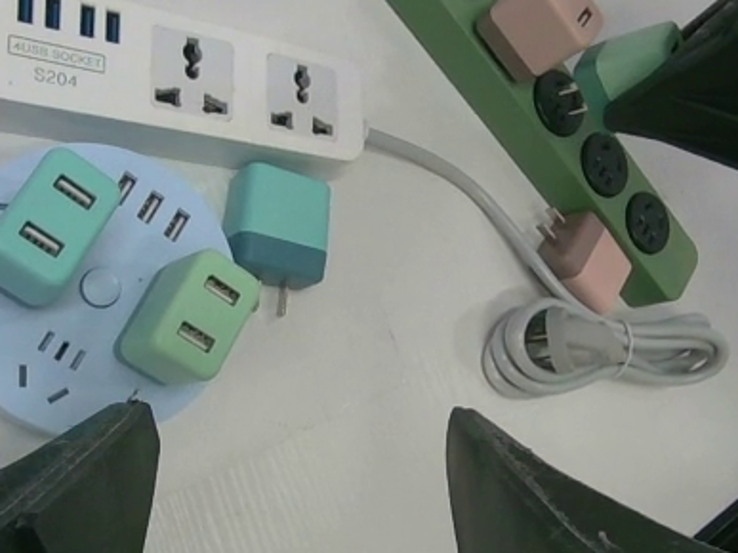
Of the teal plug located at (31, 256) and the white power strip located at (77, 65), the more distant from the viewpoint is the white power strip.
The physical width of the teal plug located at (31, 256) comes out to 1.0 inches.
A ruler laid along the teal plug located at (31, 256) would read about 1.9 inches.
